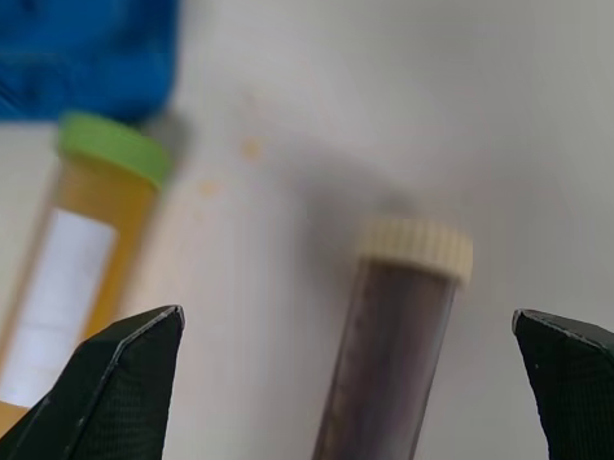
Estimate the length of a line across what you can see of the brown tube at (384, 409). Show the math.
True span ≈ 2.7 cm
Edge pixels: (327, 396), (422, 418)
Span in pixels = √((422 − 327)² + (418 − 396)²) = 98 px
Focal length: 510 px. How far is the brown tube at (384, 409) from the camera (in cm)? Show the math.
Distance from the camera = focal length × true span / span in pixels = 510 × 2.7 / 98 = 14.1 cm
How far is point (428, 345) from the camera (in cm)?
14.3
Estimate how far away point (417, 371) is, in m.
0.142
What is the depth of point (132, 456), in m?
0.073
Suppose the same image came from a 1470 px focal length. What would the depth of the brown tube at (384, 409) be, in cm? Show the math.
Distance from the camera = focal length × true span / span in pixels = 1470 × 2.7 / 98 = 40.5 cm
